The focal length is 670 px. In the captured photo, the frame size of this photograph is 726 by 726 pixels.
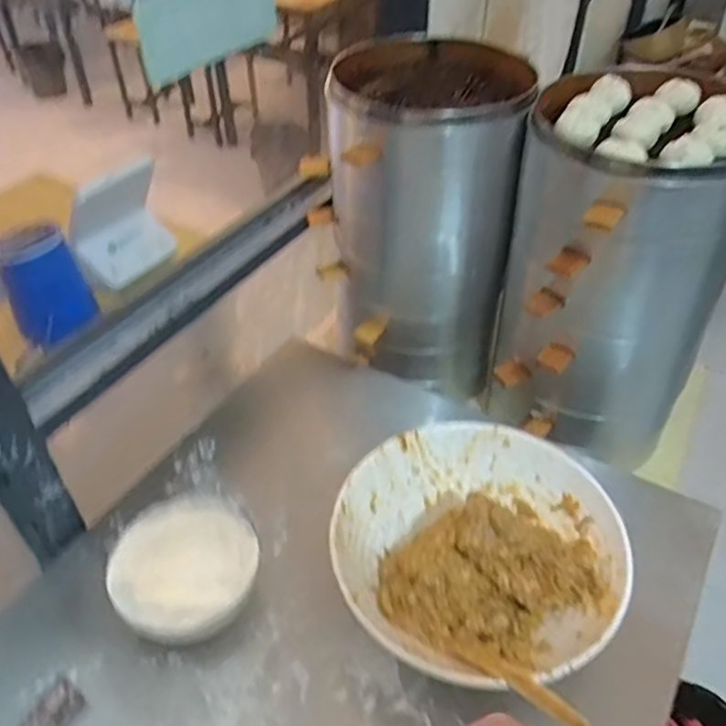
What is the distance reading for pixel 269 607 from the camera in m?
0.667

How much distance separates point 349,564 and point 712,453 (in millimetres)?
1572

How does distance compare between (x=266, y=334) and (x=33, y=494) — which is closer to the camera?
(x=33, y=494)

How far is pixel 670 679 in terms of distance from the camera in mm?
623

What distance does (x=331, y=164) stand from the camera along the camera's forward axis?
838 millimetres

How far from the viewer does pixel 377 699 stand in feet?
1.975

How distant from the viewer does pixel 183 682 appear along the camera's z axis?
0.617 m

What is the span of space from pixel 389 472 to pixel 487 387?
37.9cm

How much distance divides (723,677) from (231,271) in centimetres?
144.6

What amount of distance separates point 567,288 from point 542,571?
311 millimetres

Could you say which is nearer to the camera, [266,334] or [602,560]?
[602,560]

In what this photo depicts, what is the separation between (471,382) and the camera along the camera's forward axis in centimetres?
103.3

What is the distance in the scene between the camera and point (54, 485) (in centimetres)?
67.5

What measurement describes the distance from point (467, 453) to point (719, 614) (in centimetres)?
118.2

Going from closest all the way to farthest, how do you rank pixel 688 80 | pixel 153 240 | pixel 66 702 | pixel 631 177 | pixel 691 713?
1. pixel 66 702
2. pixel 631 177
3. pixel 688 80
4. pixel 153 240
5. pixel 691 713

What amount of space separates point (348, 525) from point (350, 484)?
1.56 inches

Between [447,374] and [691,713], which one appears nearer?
[447,374]

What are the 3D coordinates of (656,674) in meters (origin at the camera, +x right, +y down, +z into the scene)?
(0.272, 0.288, 0.619)

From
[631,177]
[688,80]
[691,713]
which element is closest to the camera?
[631,177]

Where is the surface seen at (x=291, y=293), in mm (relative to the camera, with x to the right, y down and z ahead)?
(-109, -105, 1018)

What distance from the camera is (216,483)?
77.9 centimetres

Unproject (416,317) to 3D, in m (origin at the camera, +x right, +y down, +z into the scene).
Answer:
(0.075, -0.063, 0.936)

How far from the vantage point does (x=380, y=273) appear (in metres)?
0.889
